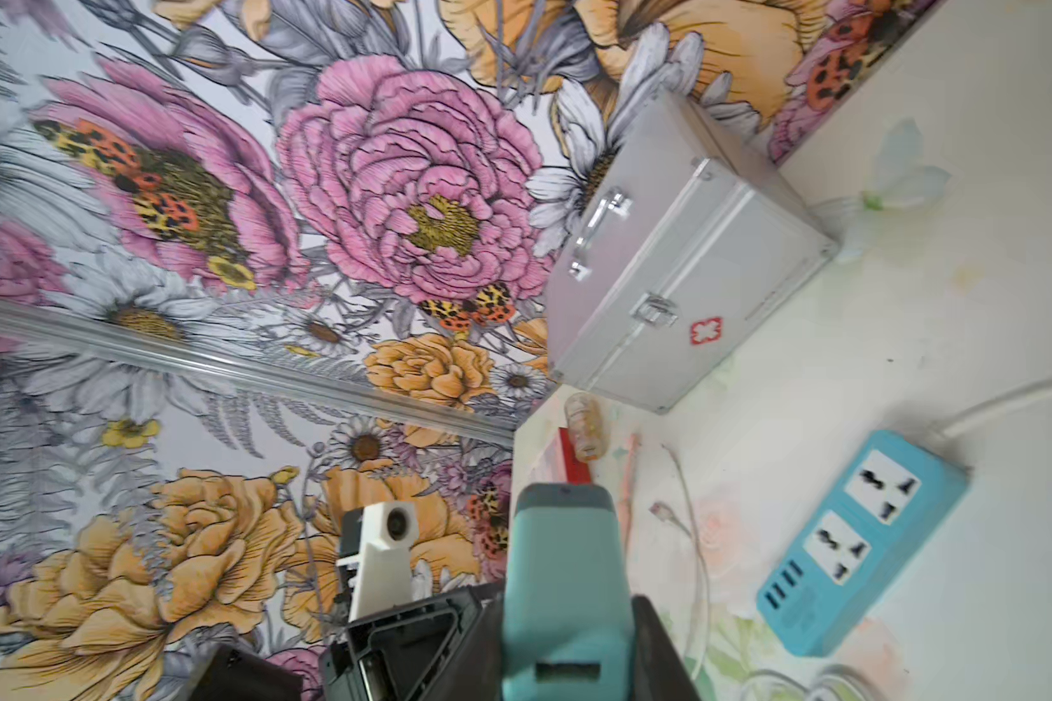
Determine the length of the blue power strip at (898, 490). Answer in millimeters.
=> 162 mm
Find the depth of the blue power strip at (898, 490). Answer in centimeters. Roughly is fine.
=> 27 cm
